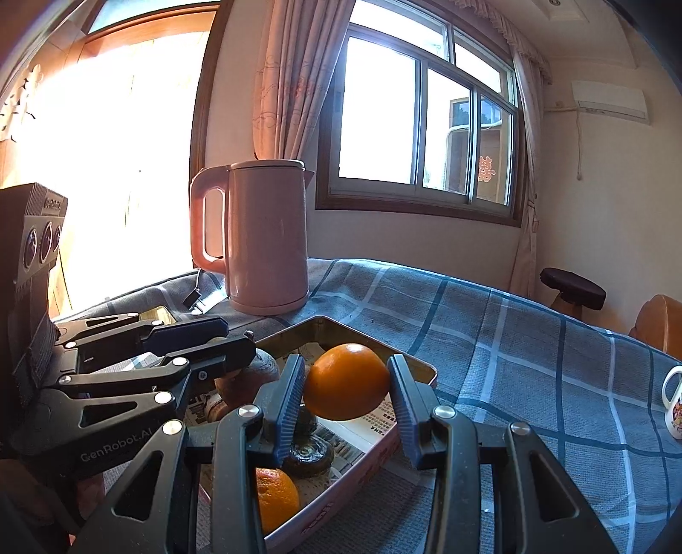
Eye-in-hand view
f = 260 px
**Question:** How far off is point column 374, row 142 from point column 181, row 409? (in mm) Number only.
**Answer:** 1407

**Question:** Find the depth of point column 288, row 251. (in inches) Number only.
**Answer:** 14.9

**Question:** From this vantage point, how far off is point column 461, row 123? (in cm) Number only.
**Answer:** 138.0

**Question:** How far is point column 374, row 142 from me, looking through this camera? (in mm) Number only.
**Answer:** 1193

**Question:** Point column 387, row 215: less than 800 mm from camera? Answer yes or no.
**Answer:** no

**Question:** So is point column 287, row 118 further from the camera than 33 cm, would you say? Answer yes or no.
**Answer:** yes

